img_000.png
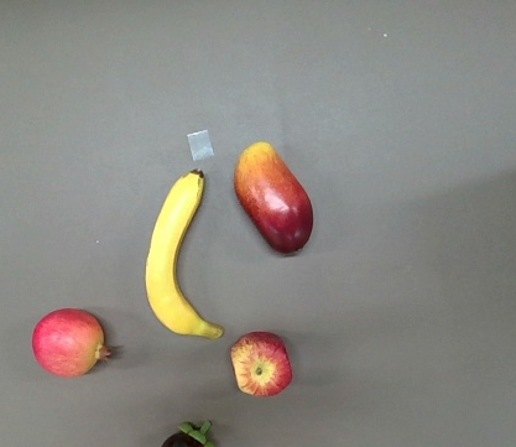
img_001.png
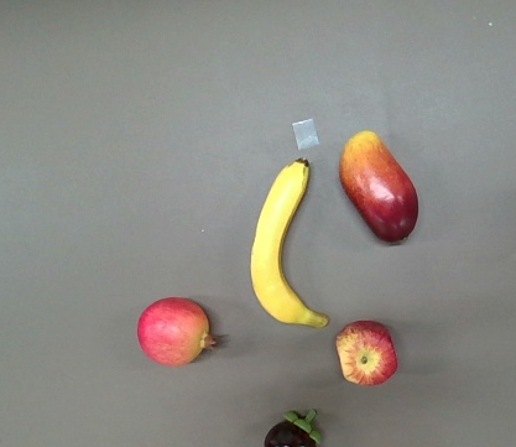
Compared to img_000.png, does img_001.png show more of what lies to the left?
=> Yes
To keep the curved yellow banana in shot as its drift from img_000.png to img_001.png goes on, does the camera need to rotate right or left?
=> Right
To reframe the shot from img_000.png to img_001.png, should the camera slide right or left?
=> Left
